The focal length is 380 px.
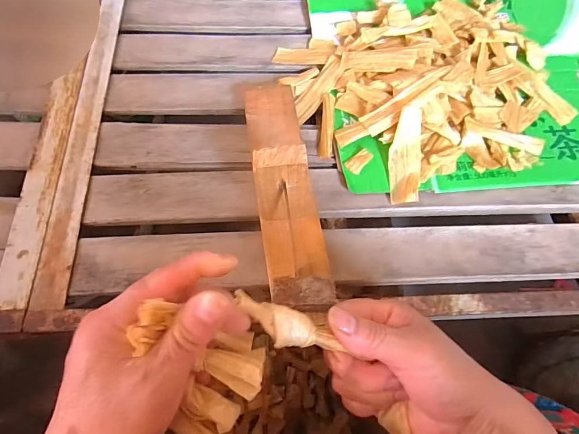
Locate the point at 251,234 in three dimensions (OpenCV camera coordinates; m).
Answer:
(-0.040, 0.018, 0.393)

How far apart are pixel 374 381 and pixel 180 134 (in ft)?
1.089

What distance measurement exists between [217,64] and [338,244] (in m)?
0.289

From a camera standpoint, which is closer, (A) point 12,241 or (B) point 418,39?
(A) point 12,241

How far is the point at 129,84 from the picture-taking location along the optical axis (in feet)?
1.519

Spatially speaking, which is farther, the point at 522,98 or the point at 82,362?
the point at 522,98

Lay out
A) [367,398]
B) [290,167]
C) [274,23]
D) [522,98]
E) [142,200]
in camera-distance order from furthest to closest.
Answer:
[274,23] → [522,98] → [142,200] → [290,167] → [367,398]

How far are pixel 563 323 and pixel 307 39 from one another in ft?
2.096

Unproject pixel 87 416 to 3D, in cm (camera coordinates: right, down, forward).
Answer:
(-9.4, 9.3, 18.0)

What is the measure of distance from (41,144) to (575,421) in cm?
58.5

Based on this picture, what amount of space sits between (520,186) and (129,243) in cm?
43.6

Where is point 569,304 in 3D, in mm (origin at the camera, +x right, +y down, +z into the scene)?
(282, 88, 386)

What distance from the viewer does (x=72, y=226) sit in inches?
15.35

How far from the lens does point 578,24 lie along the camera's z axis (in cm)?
54.9

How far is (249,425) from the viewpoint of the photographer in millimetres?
499

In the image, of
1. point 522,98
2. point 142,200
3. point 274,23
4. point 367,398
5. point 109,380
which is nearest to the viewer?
point 109,380

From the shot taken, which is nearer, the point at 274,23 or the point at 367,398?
the point at 367,398

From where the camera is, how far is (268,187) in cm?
31.5

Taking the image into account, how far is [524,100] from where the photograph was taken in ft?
1.558

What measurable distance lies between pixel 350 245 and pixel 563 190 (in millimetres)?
262

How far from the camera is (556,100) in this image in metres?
0.472

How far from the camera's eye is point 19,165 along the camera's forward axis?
410 millimetres

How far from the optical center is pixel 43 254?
376 millimetres
